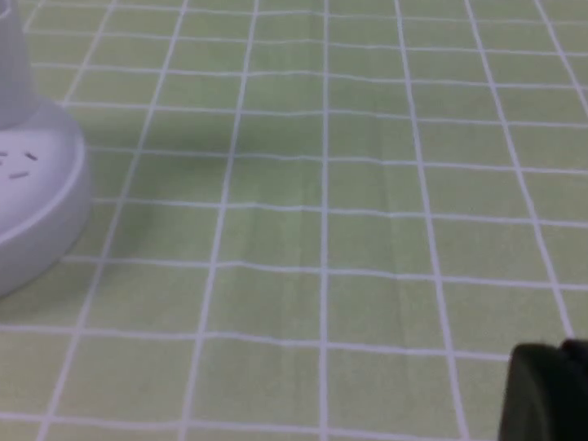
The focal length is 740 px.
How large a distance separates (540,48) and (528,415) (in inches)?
16.90

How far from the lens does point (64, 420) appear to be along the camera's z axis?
0.857 ft

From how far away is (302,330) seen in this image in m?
0.295

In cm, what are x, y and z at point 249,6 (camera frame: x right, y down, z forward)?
(-3.1, -15.0, 51.5)

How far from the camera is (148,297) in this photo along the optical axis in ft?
1.003

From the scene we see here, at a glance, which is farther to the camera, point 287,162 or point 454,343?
point 287,162

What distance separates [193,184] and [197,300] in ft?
0.254

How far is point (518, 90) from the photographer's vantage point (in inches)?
17.26

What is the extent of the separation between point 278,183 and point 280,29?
166 millimetres

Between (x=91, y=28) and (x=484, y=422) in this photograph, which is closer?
(x=484, y=422)

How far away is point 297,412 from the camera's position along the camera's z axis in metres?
0.266

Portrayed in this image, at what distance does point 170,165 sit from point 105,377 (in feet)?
0.428

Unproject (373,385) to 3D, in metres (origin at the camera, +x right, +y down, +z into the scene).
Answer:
(0.029, 0.061, 0.277)

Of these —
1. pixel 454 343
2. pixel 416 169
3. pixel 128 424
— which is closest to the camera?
pixel 128 424

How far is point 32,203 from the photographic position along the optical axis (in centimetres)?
30.3

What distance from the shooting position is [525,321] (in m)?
0.302

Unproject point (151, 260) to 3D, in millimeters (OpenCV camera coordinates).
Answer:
(-62, 17, 322)

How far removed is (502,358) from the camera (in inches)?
11.34

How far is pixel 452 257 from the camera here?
12.97 inches

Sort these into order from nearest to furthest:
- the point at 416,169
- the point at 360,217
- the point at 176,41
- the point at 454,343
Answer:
the point at 454,343 < the point at 360,217 < the point at 416,169 < the point at 176,41

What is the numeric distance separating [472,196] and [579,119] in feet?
0.332

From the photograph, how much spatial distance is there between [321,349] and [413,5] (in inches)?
12.53

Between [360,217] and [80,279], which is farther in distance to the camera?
[360,217]
